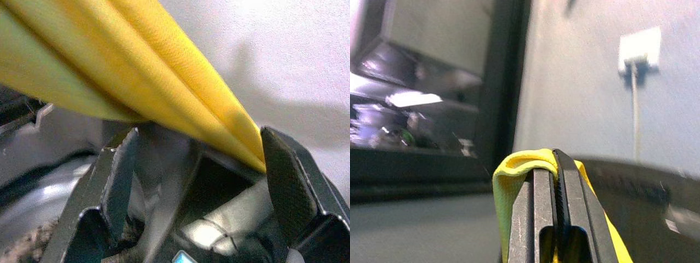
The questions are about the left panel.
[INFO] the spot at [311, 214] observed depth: 7 centimeters.
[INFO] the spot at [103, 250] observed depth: 8 centimeters.
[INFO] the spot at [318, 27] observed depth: 42 centimeters.
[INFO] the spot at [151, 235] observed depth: 16 centimeters.
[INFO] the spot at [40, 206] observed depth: 44 centimeters.
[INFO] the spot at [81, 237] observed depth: 6 centimeters.
